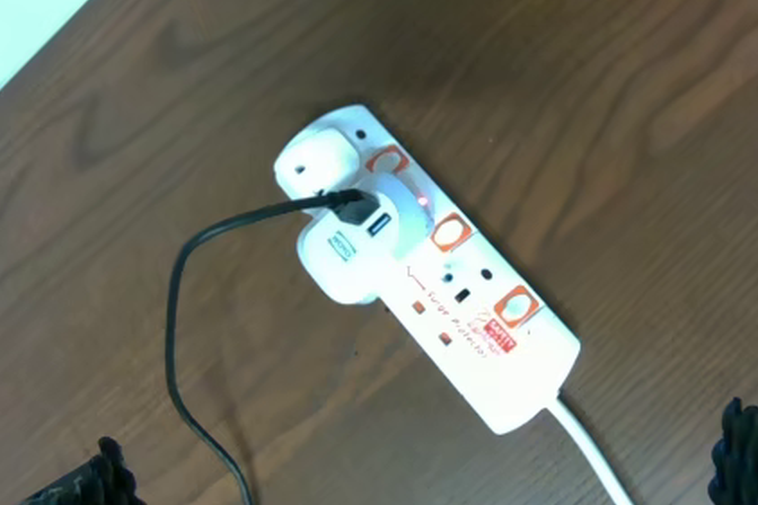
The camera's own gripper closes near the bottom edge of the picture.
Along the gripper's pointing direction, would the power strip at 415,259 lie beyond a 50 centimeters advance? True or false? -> false
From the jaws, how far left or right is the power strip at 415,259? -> right by 0.3 centimeters
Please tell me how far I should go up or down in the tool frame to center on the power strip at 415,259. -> down by 5.5 centimeters
